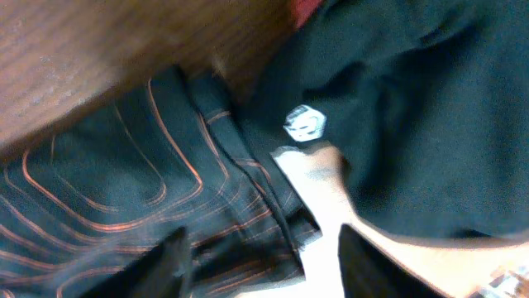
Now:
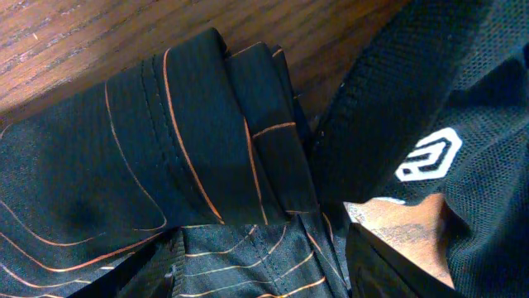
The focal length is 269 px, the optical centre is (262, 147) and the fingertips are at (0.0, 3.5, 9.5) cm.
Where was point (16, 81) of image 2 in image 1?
[49, 106]
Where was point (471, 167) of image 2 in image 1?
[341, 127]
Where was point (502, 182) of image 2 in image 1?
[364, 131]
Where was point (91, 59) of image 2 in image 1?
[98, 86]
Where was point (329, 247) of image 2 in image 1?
[269, 187]
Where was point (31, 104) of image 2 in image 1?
[61, 120]
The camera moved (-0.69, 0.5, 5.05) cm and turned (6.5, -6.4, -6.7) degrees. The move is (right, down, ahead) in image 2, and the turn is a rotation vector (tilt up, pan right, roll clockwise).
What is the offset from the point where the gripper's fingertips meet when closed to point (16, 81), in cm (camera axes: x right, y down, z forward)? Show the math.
In image 1: (49, 106)
Lens distortion: small
Corrected for the turn = (49, 106) rotated by (-6.5, 6.4, 6.7) degrees = (100, 118)
Disparity in x = 100 - 16 = 84 px
Pixels from centre = 100 - 262 = -162 px
Depth = (focal length * move right - pixels from centre * move ahead) / disparity = (269 * (-0.69) - (-162) * 5.05) / 84 = (-185.61 - (-818.1)) / 84 = 632.49 / 84 = 7.5 cm
Right of the camera = (x - centre x) * depth / focal length = (16 - 262) * 7.5 / 269 = -6.9 cm
Down from the camera = (y - centre y) * depth / focal length = (81 - 147) * 7.5 / 269 = -1.8 cm
Offset = (right, down, depth) - fingertips = (-6.9, -1.8, 7.5) - (0.0, 3.5, 9.5) = (-6.9, -5.3, -2.0) cm
Between the fingers? no
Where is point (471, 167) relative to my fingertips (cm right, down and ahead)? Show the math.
In image 1: (341, 127)
Lens distortion: small
Corrected for the turn = (341, 127) rotated by (-6.5, 6.4, 6.7) degrees = (375, 169)
Disparity in x = 375 - 471 = -96 px
Pixels from centre = 375 - 262 = 113 px
Depth = (focal length * move right - pixels from centre * move ahead) / disparity = (269 * (-0.69) - 113 * 5.05) / (-96) = (-185.61 - 570.65) / (-96) = -756.26 / (-96) = 7.9 cm
Right of the camera = (x - centre x) * depth / focal length = (471 - 262) * 7.9 / 269 = 6.1 cm
Down from the camera = (y - centre y) * depth / focal length = (167 - 147) * 7.9 / 269 = 0.6 cm
Offset = (right, down, depth) - fingertips = (6.1, 0.6, 7.9) - (0.0, 3.5, 9.5) = (6.1, -2.9, -1.6) cm
Between the fingers? no
